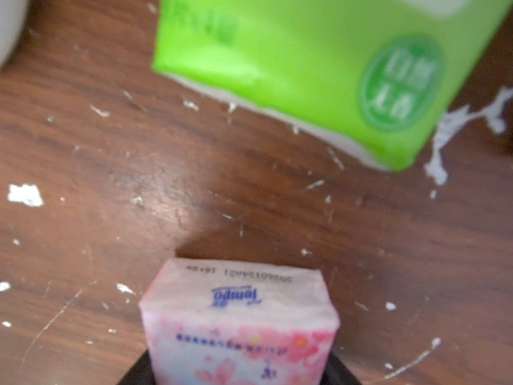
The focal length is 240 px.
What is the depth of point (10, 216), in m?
0.09
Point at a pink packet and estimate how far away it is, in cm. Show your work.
Location: (238, 330)
Endpoints: (147, 347), (331, 347)
Apparent size = 331 - 147 = 184 px
Physical size ≈ 5.1 cm
Depth = focal length · physical size / apparent size = 240 · 5.1 / 184 = 6.7 cm
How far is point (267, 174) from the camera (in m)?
0.07
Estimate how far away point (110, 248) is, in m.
0.09
